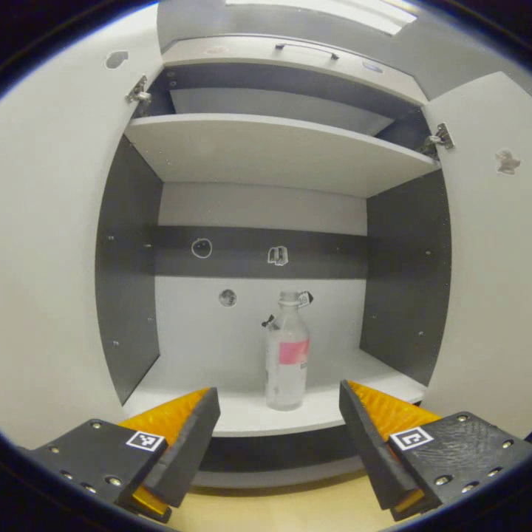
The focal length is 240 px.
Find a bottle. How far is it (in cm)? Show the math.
Location: (287, 329)
Endpoints: (266, 351), (309, 350)
Span in the image = sqrt((309 - 266)^2 + (351 - 350)^2) = 43 px
Physical span ≈ 6.0 cm
Distance from the camera = focal length * physical span / span in the image = 240 * 6.0 / 43 = 33.5 cm
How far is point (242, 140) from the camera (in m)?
0.311
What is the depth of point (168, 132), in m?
0.267
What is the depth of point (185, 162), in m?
0.375
